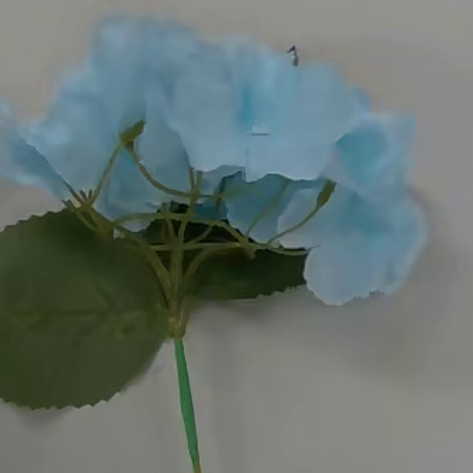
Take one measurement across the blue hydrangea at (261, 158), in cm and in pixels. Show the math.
True size ~ 13.3 cm
Edge pixels: (63, 81), (424, 221)
Size in pixels = sqrt((424 - 63)**2 + (221 - 81)**2) = 387 px
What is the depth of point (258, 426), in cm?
22.5
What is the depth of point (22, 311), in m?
0.236
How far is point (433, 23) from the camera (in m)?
0.245
